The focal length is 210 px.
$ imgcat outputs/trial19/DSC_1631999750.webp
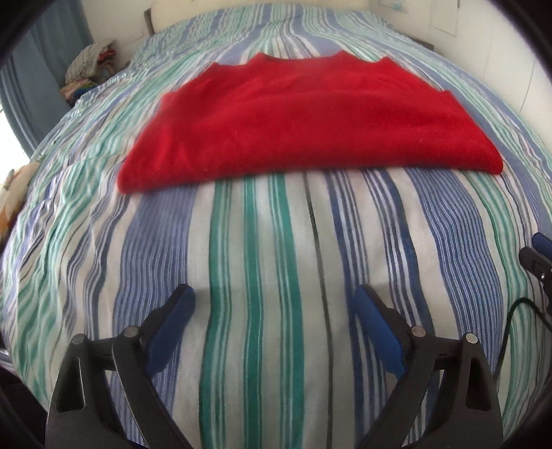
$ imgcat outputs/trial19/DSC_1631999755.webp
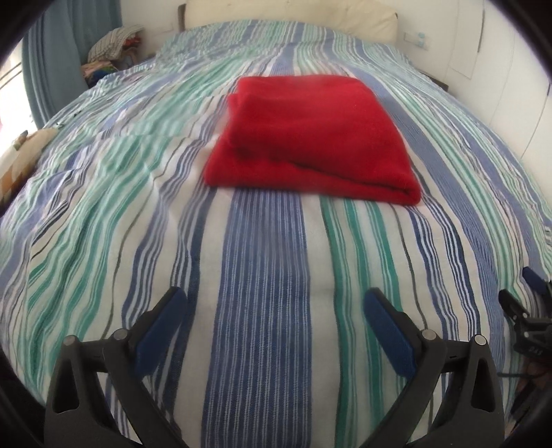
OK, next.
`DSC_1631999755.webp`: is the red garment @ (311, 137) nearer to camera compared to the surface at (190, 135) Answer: yes
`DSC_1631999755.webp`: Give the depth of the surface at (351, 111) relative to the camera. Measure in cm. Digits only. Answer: 18.1
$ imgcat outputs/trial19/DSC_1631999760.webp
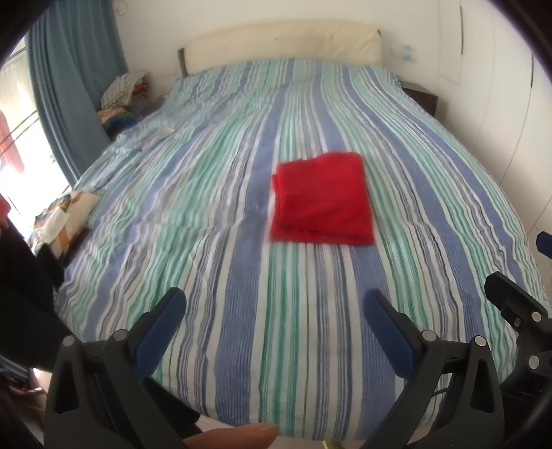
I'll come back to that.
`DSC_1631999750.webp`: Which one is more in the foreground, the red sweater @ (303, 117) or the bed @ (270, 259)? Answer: bed
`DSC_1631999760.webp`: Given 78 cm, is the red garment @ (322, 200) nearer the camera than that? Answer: yes
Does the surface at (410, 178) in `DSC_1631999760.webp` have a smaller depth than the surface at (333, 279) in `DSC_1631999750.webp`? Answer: no
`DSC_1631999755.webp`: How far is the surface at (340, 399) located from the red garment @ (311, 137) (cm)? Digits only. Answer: 17.7
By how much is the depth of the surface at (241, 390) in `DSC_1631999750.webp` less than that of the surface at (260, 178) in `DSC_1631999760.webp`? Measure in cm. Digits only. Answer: 41.8
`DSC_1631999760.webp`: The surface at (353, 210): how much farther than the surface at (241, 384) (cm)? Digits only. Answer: 15.7
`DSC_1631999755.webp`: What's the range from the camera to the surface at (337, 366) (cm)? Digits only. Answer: 8.7
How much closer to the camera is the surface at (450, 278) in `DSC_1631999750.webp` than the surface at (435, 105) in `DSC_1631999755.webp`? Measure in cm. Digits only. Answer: 26.0
